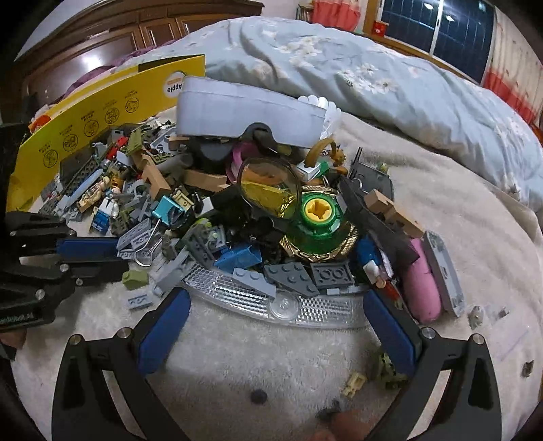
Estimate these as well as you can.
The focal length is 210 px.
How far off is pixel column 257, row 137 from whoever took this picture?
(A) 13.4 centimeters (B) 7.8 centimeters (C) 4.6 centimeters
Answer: A
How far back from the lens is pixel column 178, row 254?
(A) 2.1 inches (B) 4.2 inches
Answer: B
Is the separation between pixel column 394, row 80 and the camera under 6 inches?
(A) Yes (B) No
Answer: B
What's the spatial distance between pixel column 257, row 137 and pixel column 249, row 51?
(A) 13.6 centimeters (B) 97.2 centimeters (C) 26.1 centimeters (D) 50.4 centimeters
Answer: D
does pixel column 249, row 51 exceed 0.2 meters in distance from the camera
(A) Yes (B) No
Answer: A
